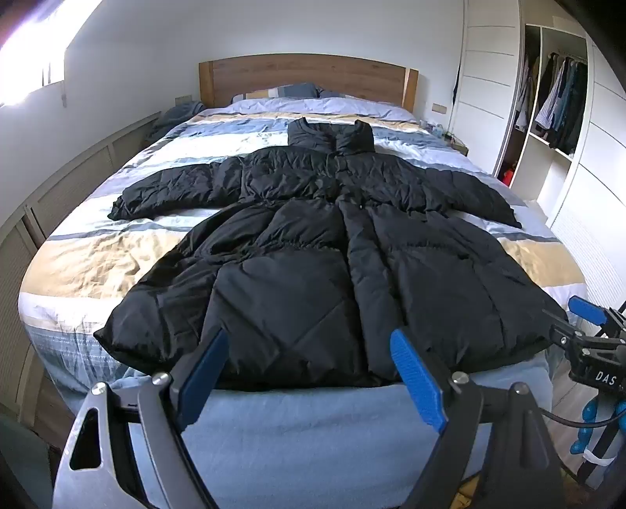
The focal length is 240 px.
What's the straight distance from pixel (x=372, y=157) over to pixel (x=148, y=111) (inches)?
77.4 in
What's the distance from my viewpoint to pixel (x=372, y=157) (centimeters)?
63.4 cm
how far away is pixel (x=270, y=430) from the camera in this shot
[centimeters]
18.1 cm
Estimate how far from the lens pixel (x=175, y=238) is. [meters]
0.399 m
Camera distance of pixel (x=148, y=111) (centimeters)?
136.6 cm
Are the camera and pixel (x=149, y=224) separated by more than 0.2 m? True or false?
true
